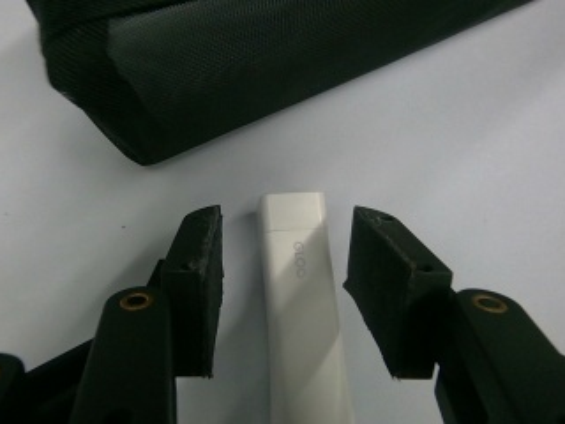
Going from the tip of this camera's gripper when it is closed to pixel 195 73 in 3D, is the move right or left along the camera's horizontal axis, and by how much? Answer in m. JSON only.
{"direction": "left", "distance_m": 0.022}

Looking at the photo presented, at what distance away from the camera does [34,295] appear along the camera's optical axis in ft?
0.394

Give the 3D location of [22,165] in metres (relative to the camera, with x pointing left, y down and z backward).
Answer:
(0.092, -0.017, -0.128)

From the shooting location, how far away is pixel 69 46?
0.241ft

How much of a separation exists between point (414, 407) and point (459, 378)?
74 millimetres

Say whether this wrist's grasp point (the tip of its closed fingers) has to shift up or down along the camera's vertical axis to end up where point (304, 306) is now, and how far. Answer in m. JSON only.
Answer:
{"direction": "down", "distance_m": 0.019}

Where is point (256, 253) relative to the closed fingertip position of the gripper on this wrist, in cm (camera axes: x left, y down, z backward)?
(1.0, 0.7, -1.9)

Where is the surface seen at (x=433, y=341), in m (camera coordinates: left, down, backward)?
(-0.029, 0.025, -0.076)

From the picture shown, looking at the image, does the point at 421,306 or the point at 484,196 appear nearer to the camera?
the point at 421,306

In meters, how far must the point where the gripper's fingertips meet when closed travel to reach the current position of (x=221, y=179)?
0.038

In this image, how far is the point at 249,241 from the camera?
0.133 m

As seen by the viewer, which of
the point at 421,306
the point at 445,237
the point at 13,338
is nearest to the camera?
the point at 421,306

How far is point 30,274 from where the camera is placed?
4.78 inches

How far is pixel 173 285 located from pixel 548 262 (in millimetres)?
140

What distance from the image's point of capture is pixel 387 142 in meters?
0.148

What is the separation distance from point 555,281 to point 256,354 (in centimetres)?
11.1

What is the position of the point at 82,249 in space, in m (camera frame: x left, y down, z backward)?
(0.068, 0.013, -0.125)

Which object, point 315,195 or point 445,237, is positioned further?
point 445,237

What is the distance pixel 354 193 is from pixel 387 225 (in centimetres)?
5.3

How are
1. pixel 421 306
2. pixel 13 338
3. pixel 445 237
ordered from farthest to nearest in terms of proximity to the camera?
pixel 445 237
pixel 13 338
pixel 421 306

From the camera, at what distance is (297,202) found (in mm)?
117

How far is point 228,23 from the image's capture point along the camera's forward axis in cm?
8.3

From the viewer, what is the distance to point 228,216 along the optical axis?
13.4cm

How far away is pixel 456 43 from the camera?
16.1 cm

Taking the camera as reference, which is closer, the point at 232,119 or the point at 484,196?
the point at 232,119

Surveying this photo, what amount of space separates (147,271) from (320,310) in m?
0.059
